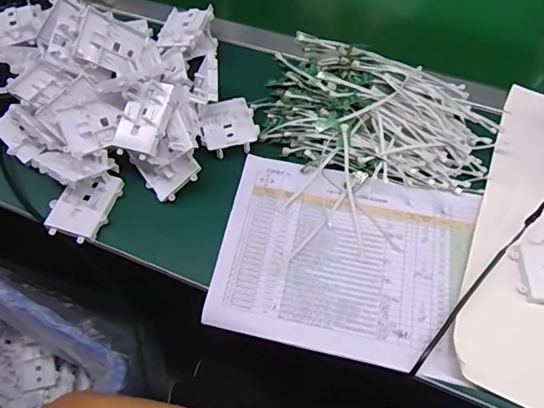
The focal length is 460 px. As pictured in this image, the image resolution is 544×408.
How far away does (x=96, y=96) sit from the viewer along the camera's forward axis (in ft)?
1.696

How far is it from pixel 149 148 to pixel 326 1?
3.480ft

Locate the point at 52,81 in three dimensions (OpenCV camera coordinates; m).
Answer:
(-0.262, -0.147, 0.531)

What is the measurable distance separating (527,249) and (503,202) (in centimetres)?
5.4

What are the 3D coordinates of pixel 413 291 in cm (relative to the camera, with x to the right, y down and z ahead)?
(14.3, 8.9, 47.5)

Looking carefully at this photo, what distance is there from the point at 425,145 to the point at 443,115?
0.044 m

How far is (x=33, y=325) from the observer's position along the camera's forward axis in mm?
624

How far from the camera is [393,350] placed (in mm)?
443

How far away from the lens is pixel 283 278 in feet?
1.574

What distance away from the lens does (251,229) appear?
50.8 centimetres

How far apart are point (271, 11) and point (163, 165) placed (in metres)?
0.926

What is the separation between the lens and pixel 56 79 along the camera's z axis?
0.532 meters

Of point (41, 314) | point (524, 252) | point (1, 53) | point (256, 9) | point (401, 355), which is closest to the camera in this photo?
point (401, 355)

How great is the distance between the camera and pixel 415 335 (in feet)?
1.476

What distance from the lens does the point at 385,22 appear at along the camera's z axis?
4.902 ft

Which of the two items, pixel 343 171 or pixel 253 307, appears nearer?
pixel 253 307

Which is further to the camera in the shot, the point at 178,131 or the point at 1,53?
the point at 1,53

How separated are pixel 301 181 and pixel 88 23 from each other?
1.023 ft

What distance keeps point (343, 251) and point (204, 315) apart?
0.528 ft

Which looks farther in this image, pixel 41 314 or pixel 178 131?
pixel 41 314

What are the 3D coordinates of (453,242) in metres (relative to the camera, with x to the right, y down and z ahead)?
(0.193, 0.041, 0.499)

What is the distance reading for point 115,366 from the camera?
583mm

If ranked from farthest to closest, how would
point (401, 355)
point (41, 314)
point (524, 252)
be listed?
point (41, 314) → point (524, 252) → point (401, 355)
